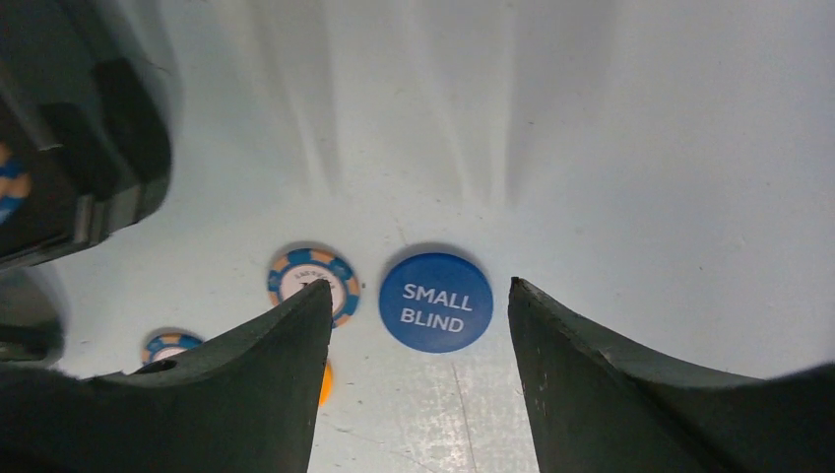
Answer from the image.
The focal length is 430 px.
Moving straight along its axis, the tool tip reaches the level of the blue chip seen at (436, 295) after 0.013 metres.
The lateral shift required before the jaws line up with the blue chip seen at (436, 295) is 0.007 metres right.
